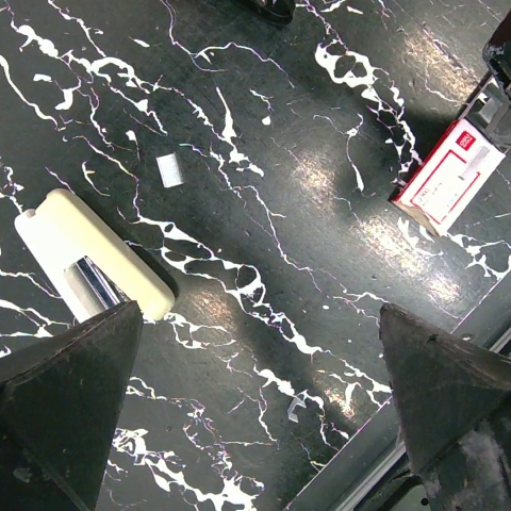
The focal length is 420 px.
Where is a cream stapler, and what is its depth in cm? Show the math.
Pixel: (94, 270)
Endpoints: (61, 295), (119, 237)
Apparent span = √((119 - 61)² + (295 - 237)²) = 82 px
Physical span ≈ 5.1 cm
Depth = focal length × physical span / apparent span = 420 × 5.1 / 82 = 26.1 cm
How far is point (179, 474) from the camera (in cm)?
30.3
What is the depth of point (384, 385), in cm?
29.9
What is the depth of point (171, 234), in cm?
28.3
